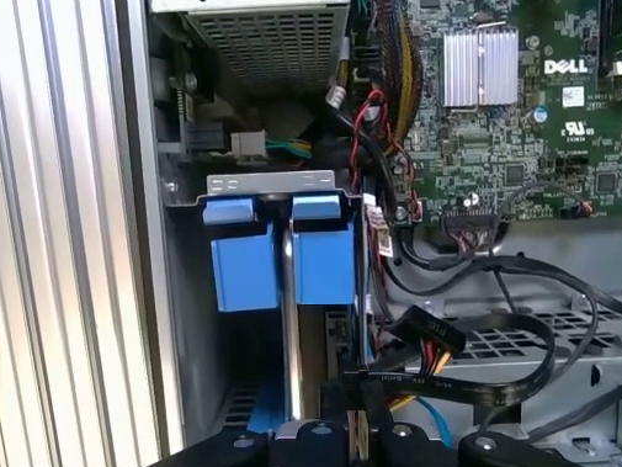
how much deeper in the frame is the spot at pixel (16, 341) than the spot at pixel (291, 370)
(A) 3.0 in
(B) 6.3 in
(B) 6.3 in
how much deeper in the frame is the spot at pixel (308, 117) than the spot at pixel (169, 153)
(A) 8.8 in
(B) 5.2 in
(B) 5.2 in
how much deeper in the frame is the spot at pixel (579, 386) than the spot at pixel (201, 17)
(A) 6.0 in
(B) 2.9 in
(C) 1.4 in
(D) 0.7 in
(B) 2.9 in
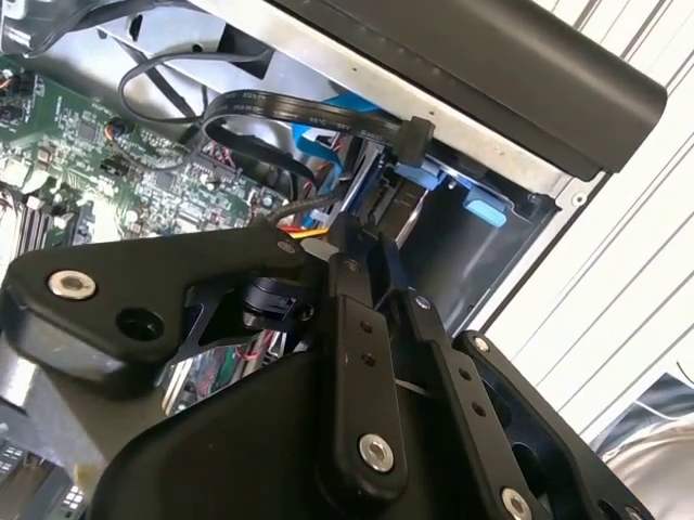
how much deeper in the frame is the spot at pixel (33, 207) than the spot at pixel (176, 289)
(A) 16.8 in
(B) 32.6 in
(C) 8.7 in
(C) 8.7 in
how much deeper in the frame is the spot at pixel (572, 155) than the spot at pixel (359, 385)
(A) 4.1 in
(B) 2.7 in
(B) 2.7 in
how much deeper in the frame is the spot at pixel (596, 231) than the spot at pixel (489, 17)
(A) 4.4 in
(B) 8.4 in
(B) 8.4 in
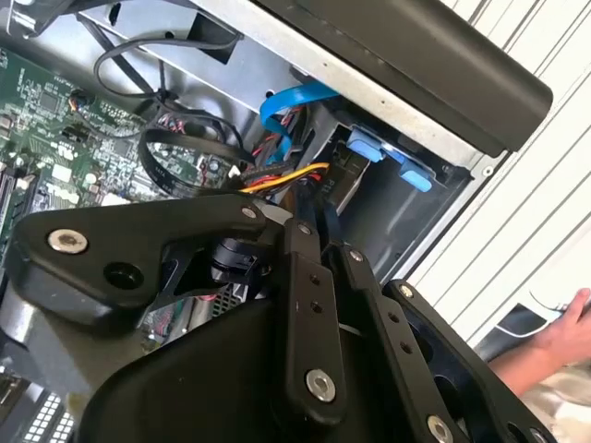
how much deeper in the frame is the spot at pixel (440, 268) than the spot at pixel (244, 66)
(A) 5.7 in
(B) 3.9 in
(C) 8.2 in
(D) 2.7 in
(C) 8.2 in
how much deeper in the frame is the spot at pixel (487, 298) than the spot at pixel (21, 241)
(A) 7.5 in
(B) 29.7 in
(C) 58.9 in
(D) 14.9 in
(D) 14.9 in
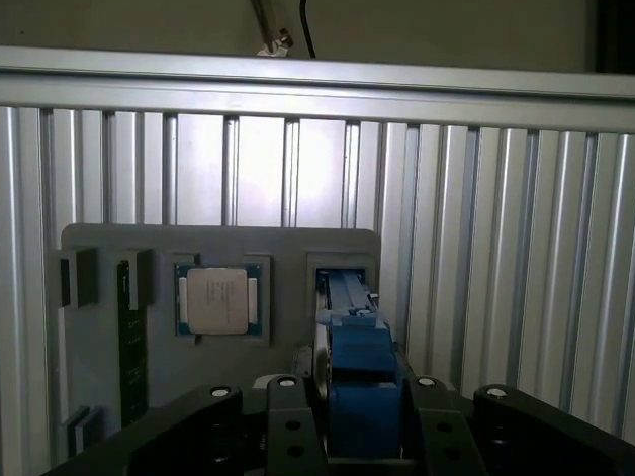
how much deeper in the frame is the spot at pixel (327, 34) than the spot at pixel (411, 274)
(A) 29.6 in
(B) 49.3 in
(A) 29.6 in
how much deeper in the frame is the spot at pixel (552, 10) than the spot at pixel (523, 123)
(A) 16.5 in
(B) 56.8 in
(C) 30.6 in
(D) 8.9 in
(C) 30.6 in
